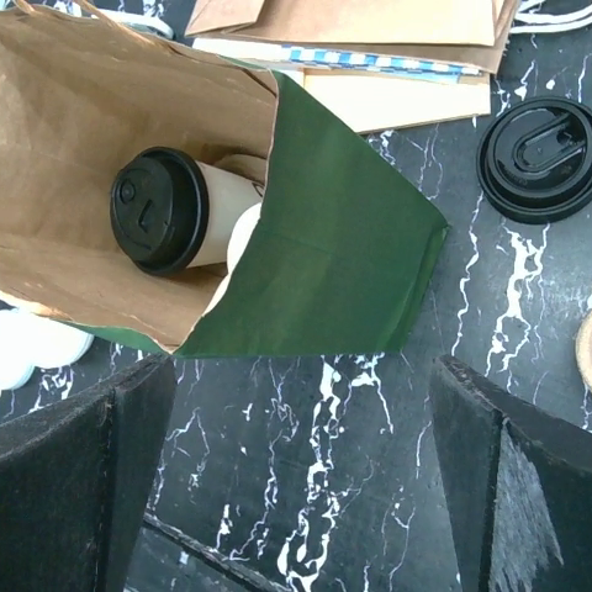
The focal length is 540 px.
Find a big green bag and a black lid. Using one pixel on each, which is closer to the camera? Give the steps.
Big green bag: at (53, 93), depth ≈ 32.5 cm
Black lid: at (544, 153), depth ≈ 37.0 cm
Compare the depths: 32.5 < 37.0
Answer: big green bag
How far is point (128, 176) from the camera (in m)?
0.373
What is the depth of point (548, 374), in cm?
38.0
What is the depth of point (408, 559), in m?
0.409
